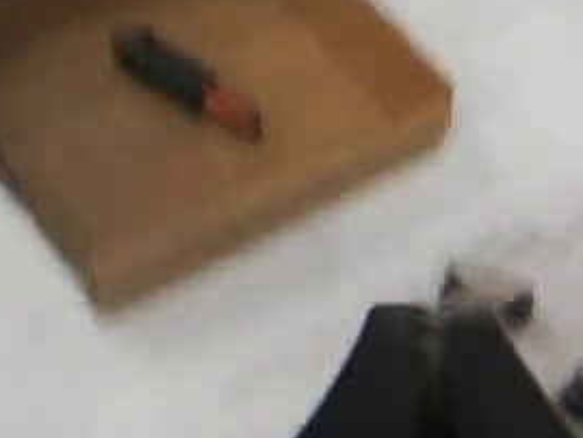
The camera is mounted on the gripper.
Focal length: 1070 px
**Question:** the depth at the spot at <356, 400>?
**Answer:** Close to 95 millimeters.

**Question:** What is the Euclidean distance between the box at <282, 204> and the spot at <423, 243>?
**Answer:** Somewhere around 62 millimeters.

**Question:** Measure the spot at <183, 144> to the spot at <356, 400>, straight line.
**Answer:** approx 359 millimeters

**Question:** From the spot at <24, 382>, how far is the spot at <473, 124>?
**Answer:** Looks like 204 millimeters.

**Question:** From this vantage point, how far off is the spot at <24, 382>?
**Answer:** Roughly 390 millimeters from the viewpoint.

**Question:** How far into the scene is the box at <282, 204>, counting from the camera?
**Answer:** That's 399 millimeters.

